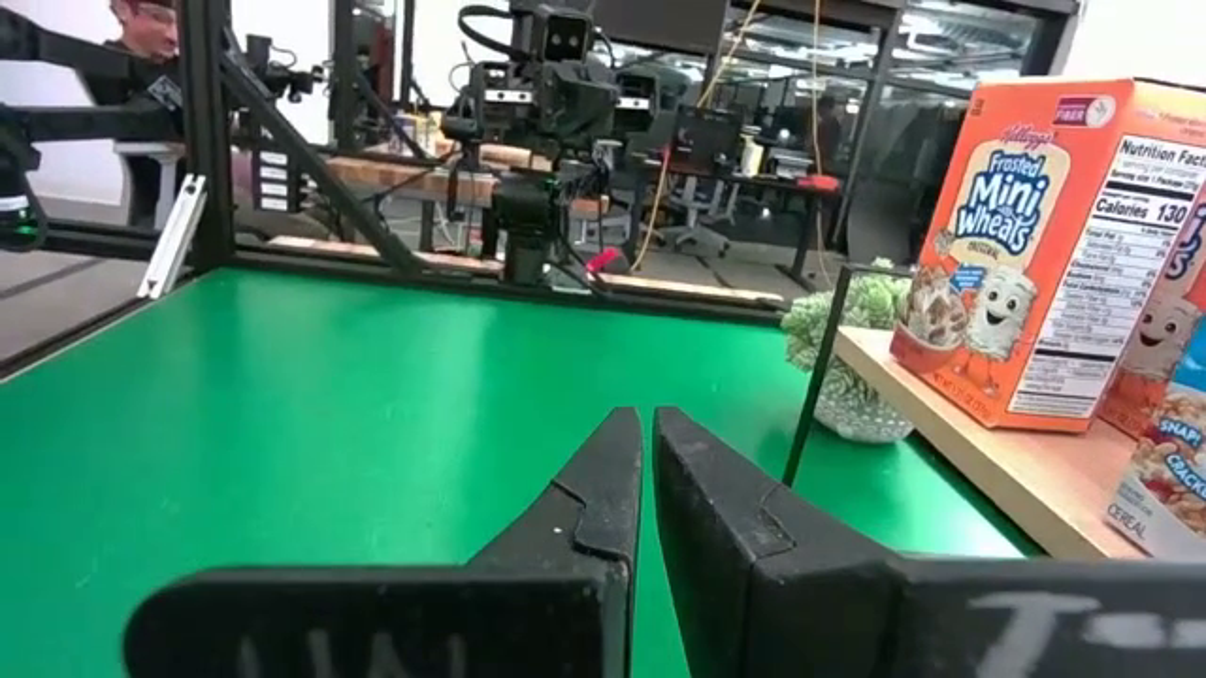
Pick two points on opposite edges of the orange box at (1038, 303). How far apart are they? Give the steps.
True size ≈ 12.3 cm
Opposite edges: (998, 426), (1113, 79)
Size in pixels = √((1113 − 998)² + (426 − 79)²) = 366 px
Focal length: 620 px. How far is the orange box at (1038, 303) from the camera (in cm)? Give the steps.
Distance = focal length × true size ÷ size in pixels = 620 × 12.3 ÷ 366 = 20.8 cm
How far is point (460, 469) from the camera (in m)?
0.478
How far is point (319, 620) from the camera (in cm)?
3.5
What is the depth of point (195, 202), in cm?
74.2
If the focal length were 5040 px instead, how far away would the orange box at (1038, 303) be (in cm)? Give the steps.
Distance = focal length × true size ÷ size in pixels = 5040 × 12.3 ÷ 366 = 169.4 cm
